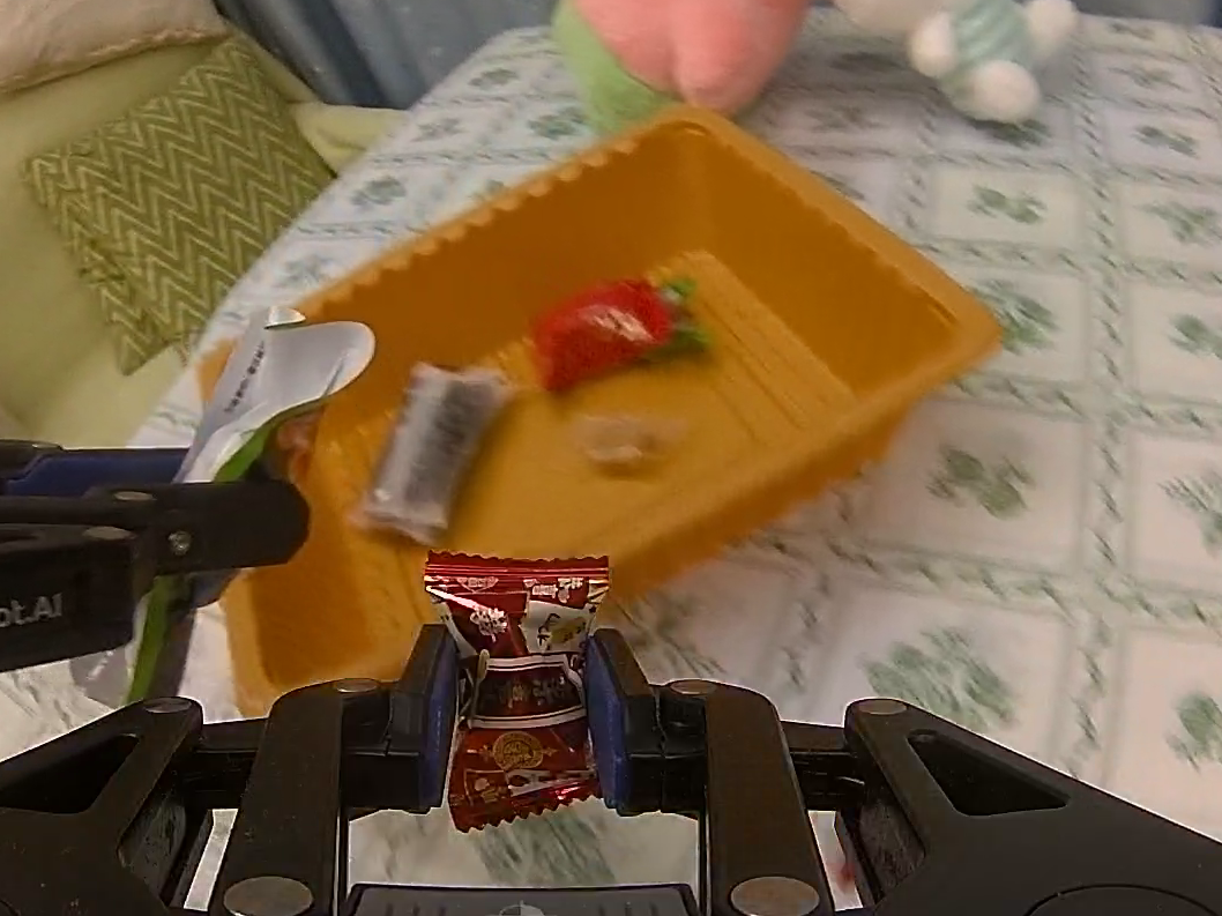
If a photographer sorted just the dark snack bar and the dark red candy packet at 522,683 into near and far layers, would the dark snack bar go in the background or the foreground?
the background
Putting the silver pouch into the spot the bright red wrapper currently occupies means moving it which way in the image, right or left?
right
If a grasp were aimed at the exact centre of this view, on which side of the orange plastic tray at 938,289 would the gripper close, left or right?
left
If this photo were rotated a quarter turn anticlockwise, which part would the orange plastic tray at 938,289 end up in, top or bottom?
top
Does the left side of the frame lie nearer to the green floral cloth at 1216,395 than the right side does?
no
Moving your eyes downward from the top of the picture, which do you hit first: the silver pouch or the dark red candy packet at 522,683?
the silver pouch
